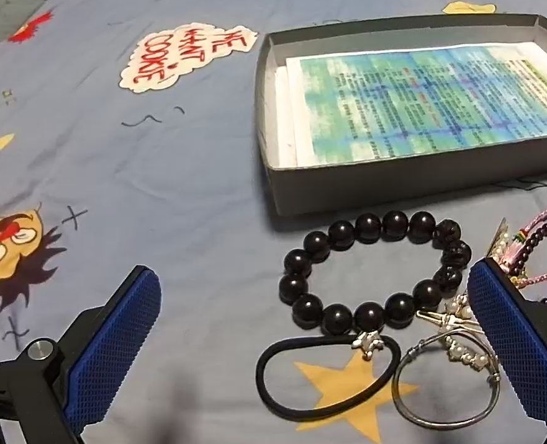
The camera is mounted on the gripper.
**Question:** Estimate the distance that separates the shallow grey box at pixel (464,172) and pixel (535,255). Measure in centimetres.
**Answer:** 6.4 cm

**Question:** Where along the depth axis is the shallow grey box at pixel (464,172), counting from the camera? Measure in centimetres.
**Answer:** 19.8 cm

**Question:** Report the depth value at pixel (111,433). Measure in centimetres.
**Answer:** 14.9 cm

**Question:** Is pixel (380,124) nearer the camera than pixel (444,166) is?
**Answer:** No

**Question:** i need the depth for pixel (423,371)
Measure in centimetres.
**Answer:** 15.3 cm

